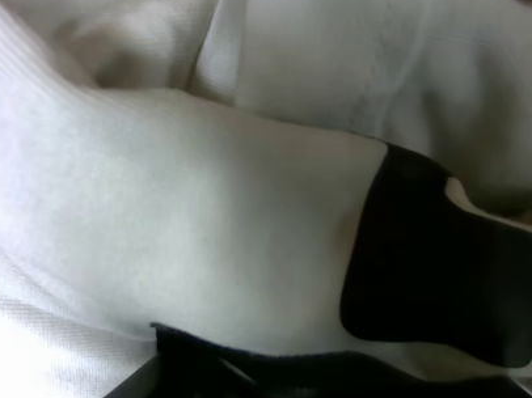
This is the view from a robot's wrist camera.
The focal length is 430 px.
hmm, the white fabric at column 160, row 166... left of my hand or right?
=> Left.
